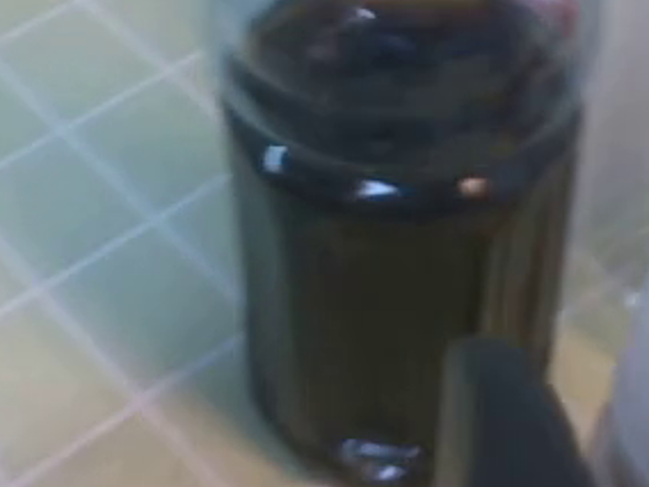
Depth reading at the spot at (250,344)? The spot at (250,344) sits about 31.2 centimetres away.
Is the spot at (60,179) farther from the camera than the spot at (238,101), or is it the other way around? It would be the spot at (60,179).
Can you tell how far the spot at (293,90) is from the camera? The spot at (293,90) sits about 24.1 centimetres away.
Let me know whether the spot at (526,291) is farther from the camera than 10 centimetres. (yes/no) Yes.
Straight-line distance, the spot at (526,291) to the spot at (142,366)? It comes to 11.0 centimetres.
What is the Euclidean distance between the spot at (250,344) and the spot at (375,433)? Close to 3.5 centimetres.
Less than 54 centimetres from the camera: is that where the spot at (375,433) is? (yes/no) Yes.
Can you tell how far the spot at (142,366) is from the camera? Close to 34.5 centimetres.
